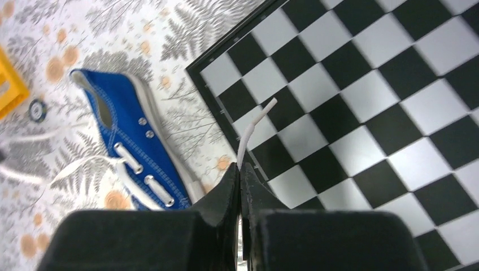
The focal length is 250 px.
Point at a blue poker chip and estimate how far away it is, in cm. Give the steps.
Position in the image: (37, 108)
Endpoints: (37, 99), (37, 122)
Size in pixels = 122 − 99 = 23 px
Actual size ≈ 3.8 cm
Depth = focal length × actual size / size in pixels = 250 × 3.8 / 23 = 41.3 cm
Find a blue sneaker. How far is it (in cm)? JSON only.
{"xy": [160, 183], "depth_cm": 26.9}
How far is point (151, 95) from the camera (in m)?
0.326
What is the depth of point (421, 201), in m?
0.211
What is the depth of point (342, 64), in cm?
22.9
